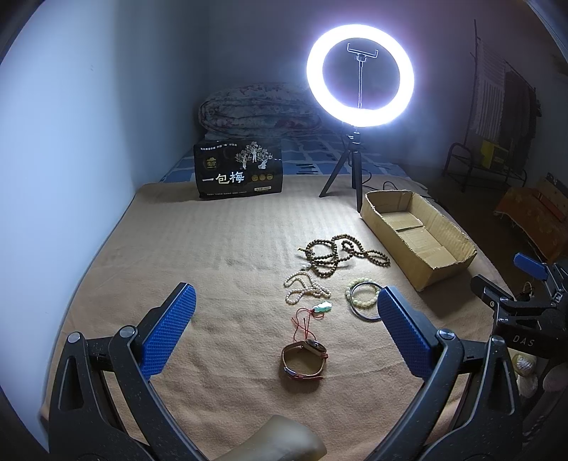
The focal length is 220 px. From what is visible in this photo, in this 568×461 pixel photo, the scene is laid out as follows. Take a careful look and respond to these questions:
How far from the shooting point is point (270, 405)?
196 millimetres

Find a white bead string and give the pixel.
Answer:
(305, 289)

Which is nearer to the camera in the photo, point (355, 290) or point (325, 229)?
point (355, 290)

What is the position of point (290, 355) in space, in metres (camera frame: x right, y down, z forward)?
(0.007, 0.175, 0.252)

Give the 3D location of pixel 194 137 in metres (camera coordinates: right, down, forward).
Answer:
(-0.514, -0.494, 1.101)

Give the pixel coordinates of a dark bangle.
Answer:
[362,299]

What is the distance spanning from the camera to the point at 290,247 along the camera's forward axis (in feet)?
1.41

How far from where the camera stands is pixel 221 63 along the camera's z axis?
1.14 metres

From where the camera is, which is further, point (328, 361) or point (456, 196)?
point (456, 196)

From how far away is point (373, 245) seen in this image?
0.43 metres

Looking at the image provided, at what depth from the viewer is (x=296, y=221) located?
504 mm

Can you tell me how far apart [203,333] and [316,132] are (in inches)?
49.30

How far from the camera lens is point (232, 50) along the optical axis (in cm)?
110.1

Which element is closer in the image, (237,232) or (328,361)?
(328,361)

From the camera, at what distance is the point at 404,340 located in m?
0.07

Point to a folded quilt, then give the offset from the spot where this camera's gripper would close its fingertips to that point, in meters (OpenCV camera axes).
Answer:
(255, 110), offset (-0.162, -0.671, 0.969)

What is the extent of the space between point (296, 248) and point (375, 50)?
48.2 cm

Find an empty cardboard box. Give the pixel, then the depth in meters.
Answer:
(419,234), 0.457 meters

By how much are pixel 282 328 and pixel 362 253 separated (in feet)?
0.71

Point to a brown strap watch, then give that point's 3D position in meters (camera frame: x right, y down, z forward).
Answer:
(305, 360), at (0.027, 0.180, 0.247)

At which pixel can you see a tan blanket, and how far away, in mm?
(220, 248), 422 mm

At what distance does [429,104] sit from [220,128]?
1.81 m

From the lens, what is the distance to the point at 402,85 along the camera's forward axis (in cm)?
39.1
